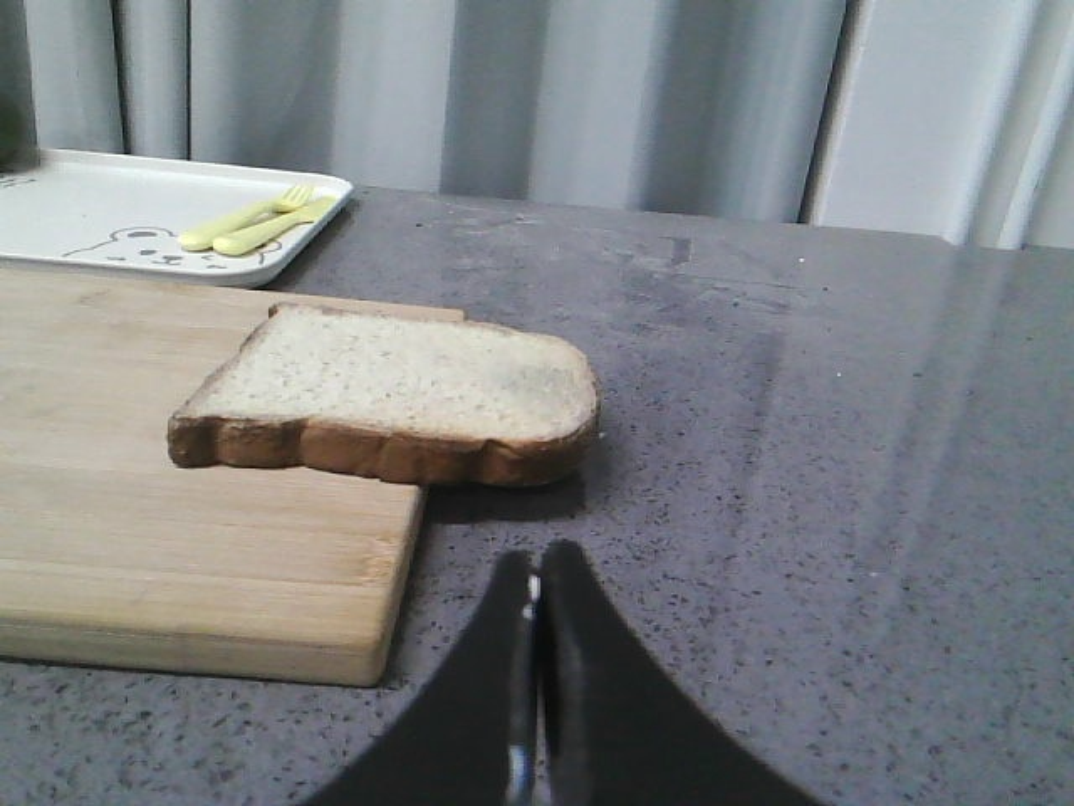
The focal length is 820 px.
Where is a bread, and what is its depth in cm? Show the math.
Position in the image: (411, 402)
Edges: (205, 382), (596, 412)
Span in pixels = sqrt((596 - 205)**2 + (412 - 382)**2) = 392 px
True span ~ 13.6 cm
Depth = focal length * true span / span in pixels = 820 * 13.6 / 392 = 28.4 cm
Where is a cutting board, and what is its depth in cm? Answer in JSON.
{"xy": [143, 563], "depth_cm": 22.3}
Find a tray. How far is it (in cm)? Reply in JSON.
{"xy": [103, 214], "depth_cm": 56.6}
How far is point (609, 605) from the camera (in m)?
0.095
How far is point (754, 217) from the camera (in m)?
0.757
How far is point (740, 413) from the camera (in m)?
0.379
